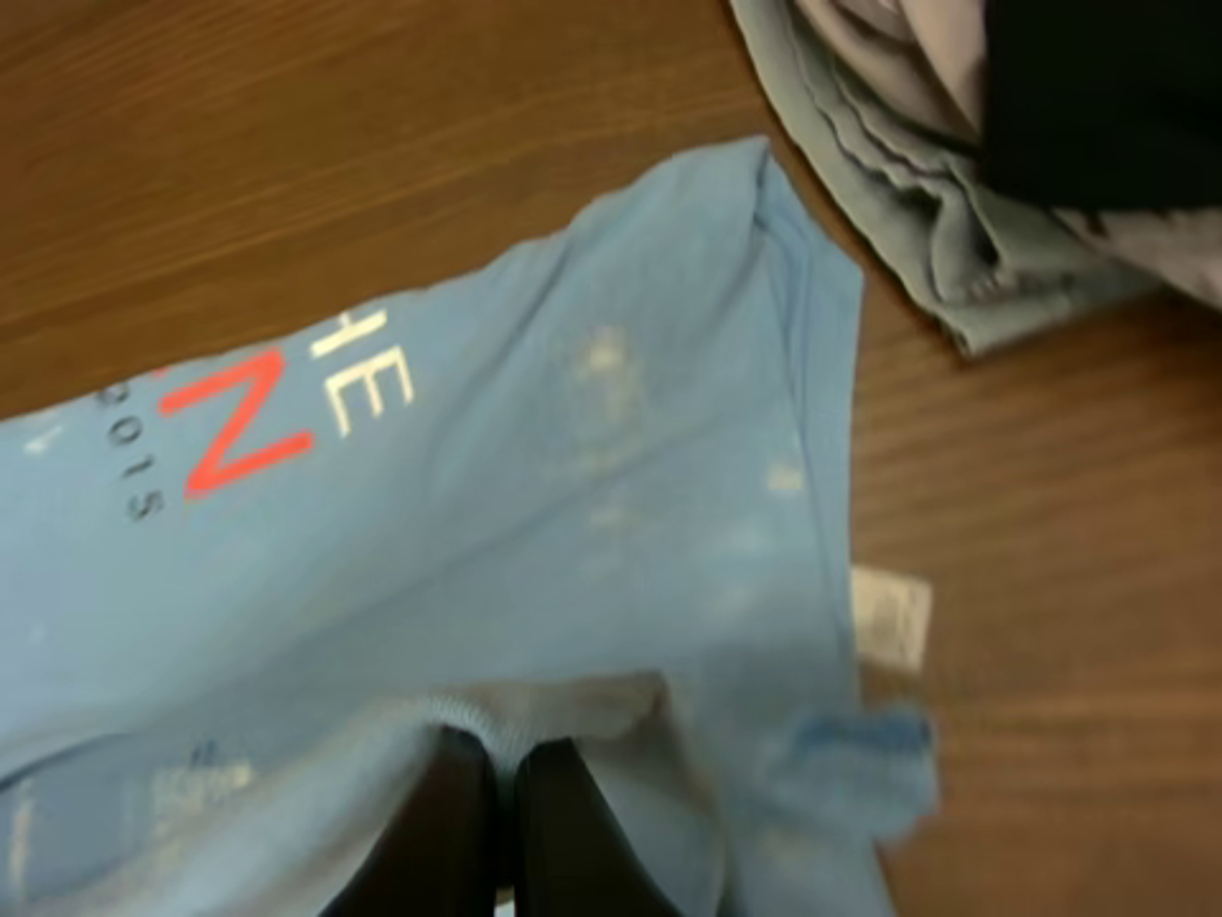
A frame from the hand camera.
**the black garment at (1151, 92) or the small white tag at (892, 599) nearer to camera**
The black garment.

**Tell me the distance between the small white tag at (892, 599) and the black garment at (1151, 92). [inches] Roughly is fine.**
6 inches.

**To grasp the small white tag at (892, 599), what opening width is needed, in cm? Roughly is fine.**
2 centimeters.

